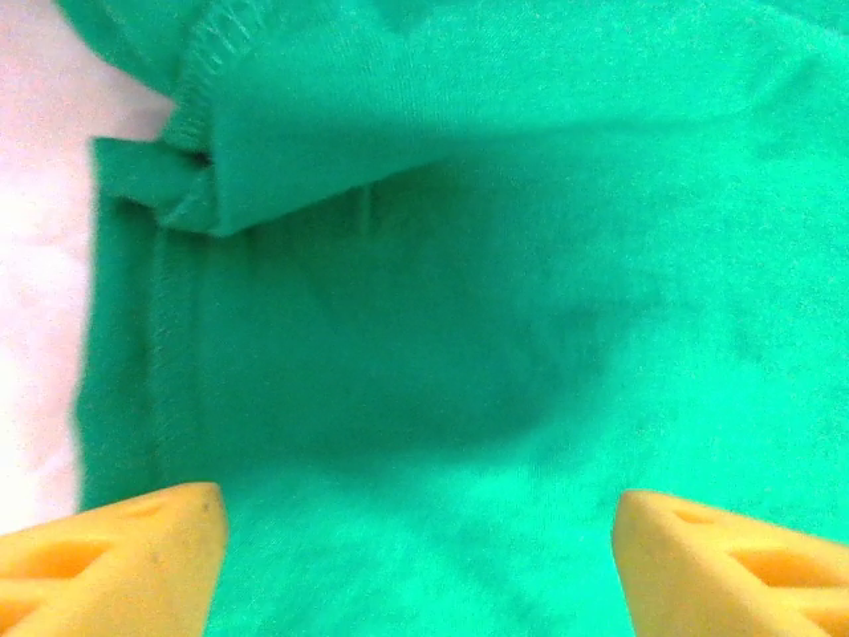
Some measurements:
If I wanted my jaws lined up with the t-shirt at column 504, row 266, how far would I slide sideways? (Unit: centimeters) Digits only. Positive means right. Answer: +2.0
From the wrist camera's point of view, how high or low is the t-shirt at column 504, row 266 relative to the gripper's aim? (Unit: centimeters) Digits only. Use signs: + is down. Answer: -3.0
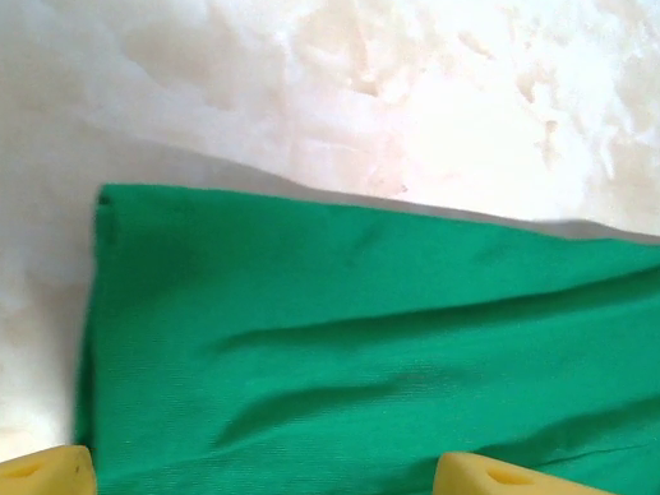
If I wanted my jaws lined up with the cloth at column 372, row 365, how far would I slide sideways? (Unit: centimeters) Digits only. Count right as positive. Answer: +3.7
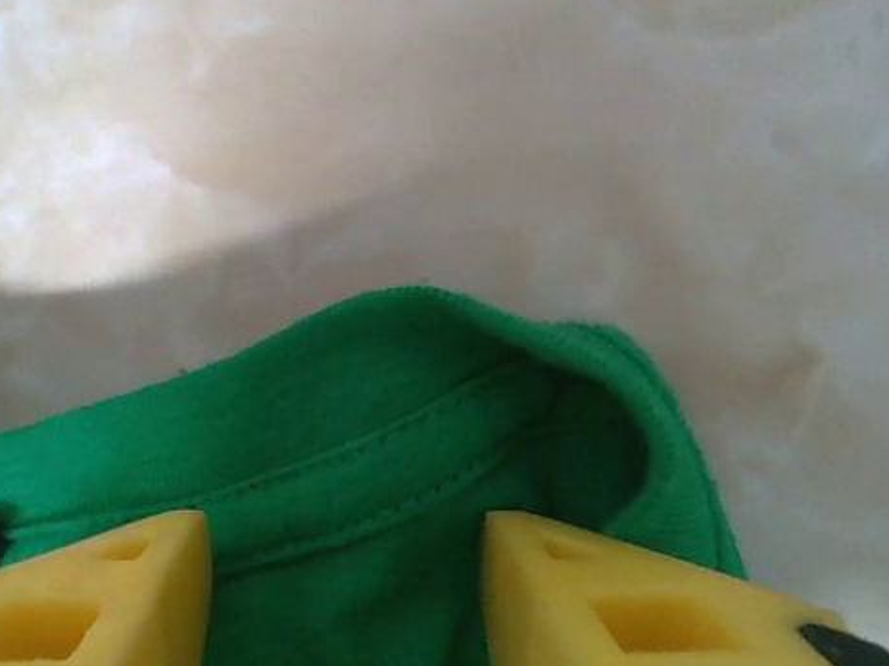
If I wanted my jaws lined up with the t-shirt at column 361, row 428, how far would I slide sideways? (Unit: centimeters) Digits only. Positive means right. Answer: +0.2
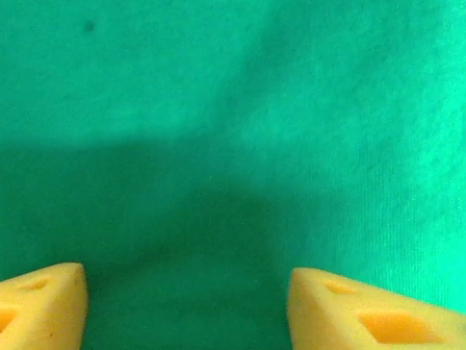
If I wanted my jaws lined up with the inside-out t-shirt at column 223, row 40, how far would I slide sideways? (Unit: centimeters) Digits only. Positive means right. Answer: +0.8
